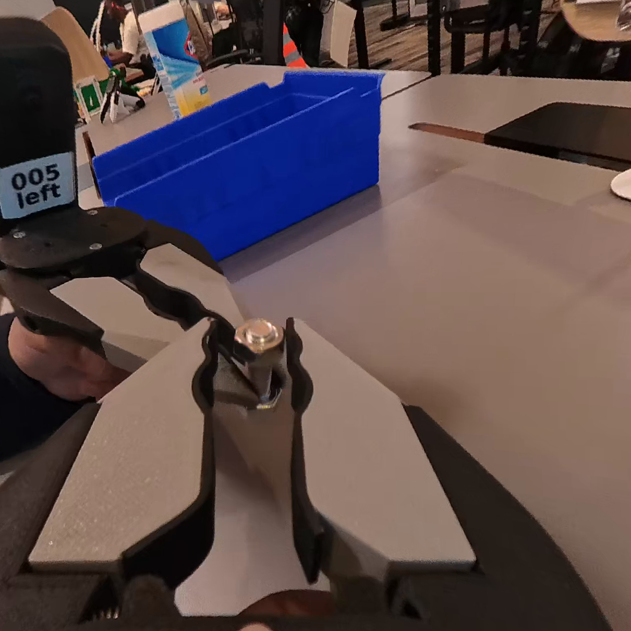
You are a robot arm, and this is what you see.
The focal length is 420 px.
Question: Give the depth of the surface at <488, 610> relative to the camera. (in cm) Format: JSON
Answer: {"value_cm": 5.7}

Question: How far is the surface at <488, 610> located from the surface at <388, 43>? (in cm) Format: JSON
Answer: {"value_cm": 596.6}

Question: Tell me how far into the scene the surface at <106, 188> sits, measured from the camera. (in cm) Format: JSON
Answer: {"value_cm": 52.1}

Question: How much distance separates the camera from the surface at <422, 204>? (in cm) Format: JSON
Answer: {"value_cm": 44.2}

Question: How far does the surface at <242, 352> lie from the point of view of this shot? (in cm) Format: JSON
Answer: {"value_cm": 14.2}

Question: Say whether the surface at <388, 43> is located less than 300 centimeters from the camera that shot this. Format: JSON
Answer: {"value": false}

